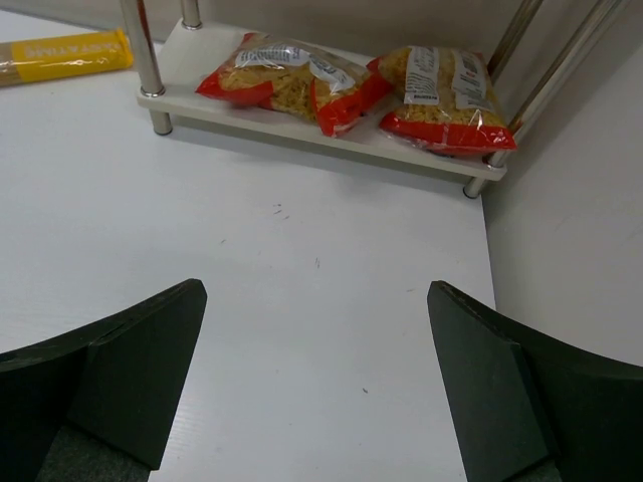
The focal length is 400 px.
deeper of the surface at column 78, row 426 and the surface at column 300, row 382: The surface at column 300, row 382.
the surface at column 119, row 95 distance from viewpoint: 22.6 inches.
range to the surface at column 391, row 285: 19.0 inches.
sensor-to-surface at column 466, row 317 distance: 4.2 inches.
